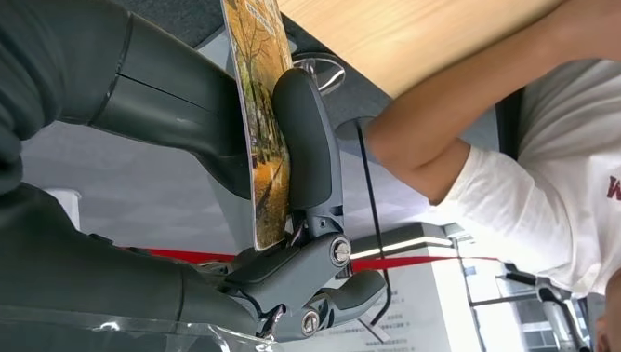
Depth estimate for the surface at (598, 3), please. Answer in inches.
Roughly 17.7 in from the viewpoint.
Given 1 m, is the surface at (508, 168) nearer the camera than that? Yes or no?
yes
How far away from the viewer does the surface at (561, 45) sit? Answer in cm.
The depth is 47.1 cm.
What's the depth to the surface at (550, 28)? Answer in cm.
About 46.8 cm from the camera.
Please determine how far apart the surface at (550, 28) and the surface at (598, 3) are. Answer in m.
Best guess: 0.048 m.
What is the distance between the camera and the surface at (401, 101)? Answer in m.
Depth: 0.575 m.
